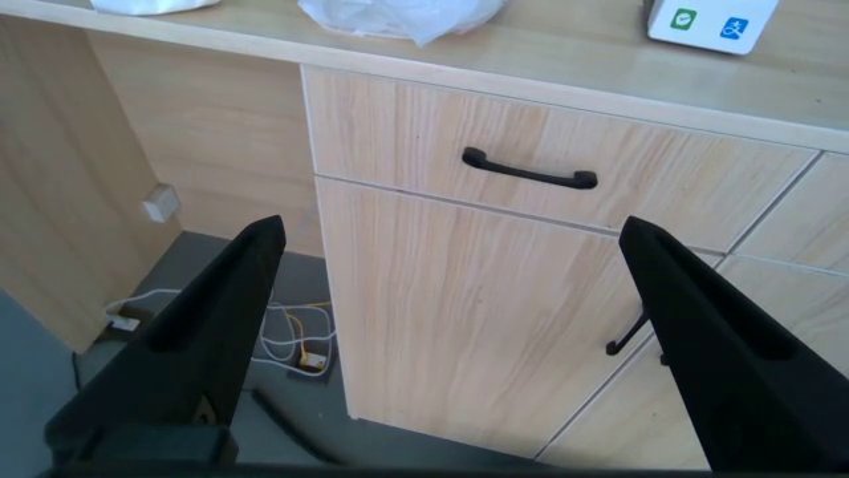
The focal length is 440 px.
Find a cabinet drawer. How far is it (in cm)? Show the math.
Position in the image: (694, 179)
Endpoints: (311, 123), (770, 201)
Apparent size = √((770 − 311)² + (201 − 123)²) = 466 px
Physical size ≈ 41.5 cm
Distance = focal length × physical size / apparent size = 440 × 41.5 / 466 = 39.2 cm
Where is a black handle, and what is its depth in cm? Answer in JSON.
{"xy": [585, 179], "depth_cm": 38.5}
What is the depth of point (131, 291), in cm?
120.5
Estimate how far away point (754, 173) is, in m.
0.360
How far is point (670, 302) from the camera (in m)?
0.105
